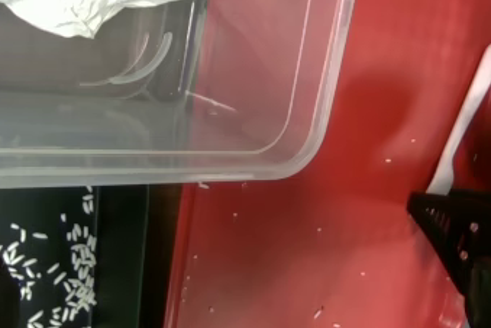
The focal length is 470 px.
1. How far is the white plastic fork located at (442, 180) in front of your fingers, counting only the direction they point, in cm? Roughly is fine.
24 cm
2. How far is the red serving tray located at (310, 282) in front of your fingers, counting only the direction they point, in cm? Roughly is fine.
17 cm
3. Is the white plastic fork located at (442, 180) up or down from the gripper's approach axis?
Down
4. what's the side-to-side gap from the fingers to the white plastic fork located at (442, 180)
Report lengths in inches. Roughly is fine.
Right 6 in
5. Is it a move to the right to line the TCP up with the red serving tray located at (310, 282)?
Yes
